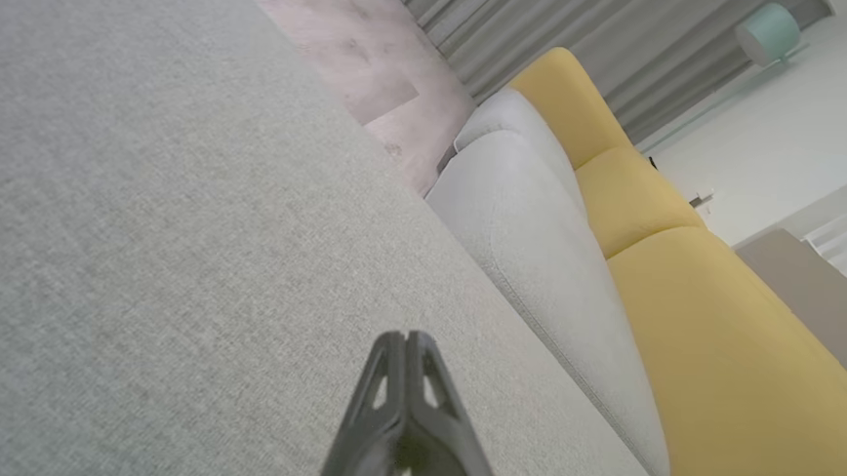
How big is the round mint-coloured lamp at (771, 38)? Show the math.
True size ≈ 30.6 cm
Edge pixels: (751, 14), (787, 57)
Apparent size = √((787 - 751)² + (57 - 14)²) = 56 px
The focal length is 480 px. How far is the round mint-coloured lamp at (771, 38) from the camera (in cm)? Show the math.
Distance from the camera = focal length × true size / apparent size = 480 × 30.6 / 56 = 262.3 cm
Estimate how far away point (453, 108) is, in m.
2.659
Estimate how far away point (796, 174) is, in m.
1.806
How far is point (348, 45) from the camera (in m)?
1.766
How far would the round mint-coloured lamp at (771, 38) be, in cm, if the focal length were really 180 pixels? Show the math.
Distance from the camera = focal length × true size / apparent size = 180 × 30.6 / 56 = 98.4 cm
